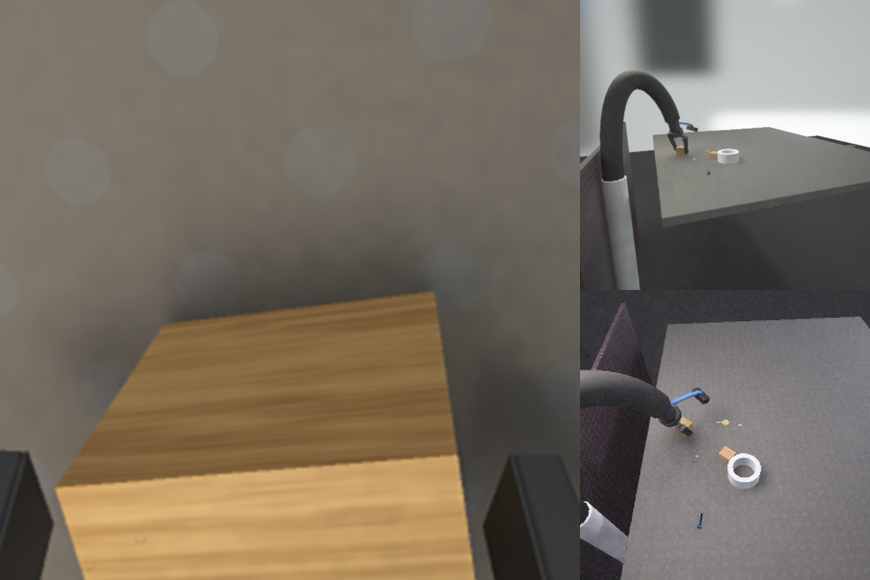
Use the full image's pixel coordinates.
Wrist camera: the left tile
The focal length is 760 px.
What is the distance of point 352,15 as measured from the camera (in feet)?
0.39

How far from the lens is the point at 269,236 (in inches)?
5.37

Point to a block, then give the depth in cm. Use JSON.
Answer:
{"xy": [284, 532], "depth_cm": 9.8}

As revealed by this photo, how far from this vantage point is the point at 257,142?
130 millimetres

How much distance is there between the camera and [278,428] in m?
0.10

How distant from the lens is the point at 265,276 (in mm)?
139

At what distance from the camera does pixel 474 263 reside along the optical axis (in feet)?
0.44

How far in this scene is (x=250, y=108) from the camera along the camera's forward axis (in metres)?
0.13
